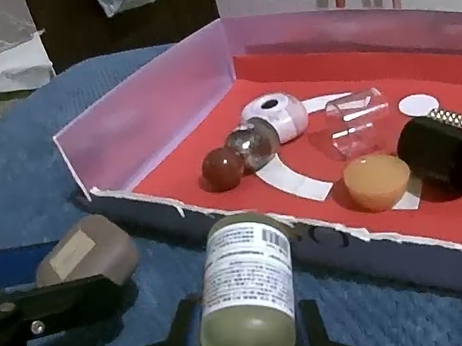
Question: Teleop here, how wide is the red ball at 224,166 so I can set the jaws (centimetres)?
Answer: approx. 2.7 cm

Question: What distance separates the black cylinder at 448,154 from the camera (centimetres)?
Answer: approx. 19.2 cm

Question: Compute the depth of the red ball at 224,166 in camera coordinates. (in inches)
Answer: approx. 9.8 in

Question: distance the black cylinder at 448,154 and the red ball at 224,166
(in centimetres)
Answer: approx. 13.3 cm

